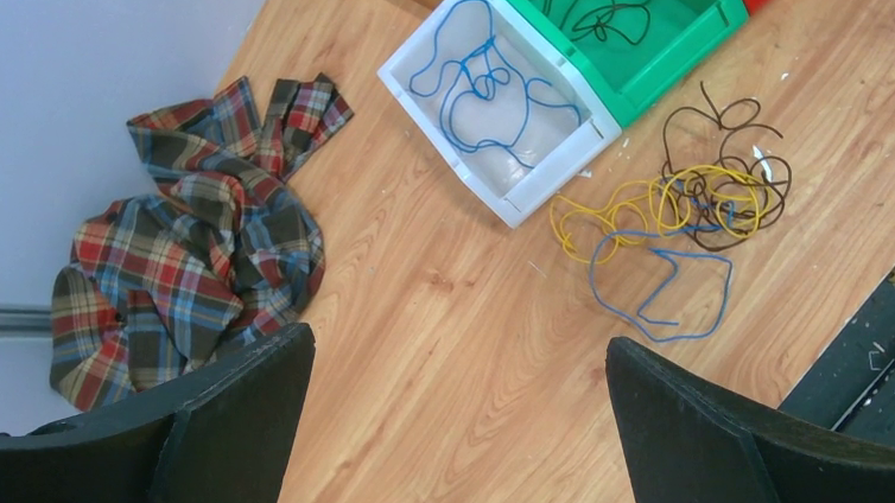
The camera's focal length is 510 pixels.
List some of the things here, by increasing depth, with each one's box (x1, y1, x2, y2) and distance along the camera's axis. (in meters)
- yellow cord: [550, 165, 776, 265]; 0.366 m
- black cord: [661, 82, 793, 253]; 0.405 m
- plaid cloth: [50, 75, 353, 410]; 0.568 m

